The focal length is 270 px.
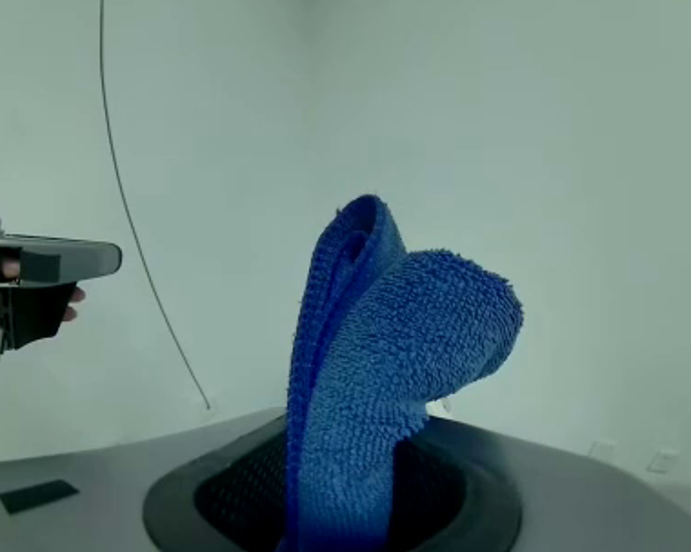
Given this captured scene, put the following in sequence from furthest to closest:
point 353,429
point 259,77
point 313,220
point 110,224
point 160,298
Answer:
point 313,220
point 259,77
point 160,298
point 110,224
point 353,429

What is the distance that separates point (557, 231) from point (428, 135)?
0.50 m

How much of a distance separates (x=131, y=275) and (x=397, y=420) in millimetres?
844

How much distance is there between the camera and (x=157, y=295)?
28.12 inches

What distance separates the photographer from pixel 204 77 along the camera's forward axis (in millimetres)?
714

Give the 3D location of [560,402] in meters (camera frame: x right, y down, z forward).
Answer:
(0.723, 0.422, 0.738)

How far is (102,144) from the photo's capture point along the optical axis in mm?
527

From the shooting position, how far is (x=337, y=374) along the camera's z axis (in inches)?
2.62

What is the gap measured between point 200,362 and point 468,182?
1.06 meters

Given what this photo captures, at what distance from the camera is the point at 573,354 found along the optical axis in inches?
27.55

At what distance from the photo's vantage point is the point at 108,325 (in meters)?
0.60

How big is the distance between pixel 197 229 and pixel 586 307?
1.21 m

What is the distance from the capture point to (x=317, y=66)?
3.254 feet

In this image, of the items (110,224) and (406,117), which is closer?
(110,224)

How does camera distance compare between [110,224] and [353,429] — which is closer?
[353,429]

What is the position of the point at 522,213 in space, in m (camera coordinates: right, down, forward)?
(0.521, -0.184, 0.720)

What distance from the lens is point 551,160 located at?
64.0 cm

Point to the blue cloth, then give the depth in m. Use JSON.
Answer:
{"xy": [368, 400], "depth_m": 0.063}
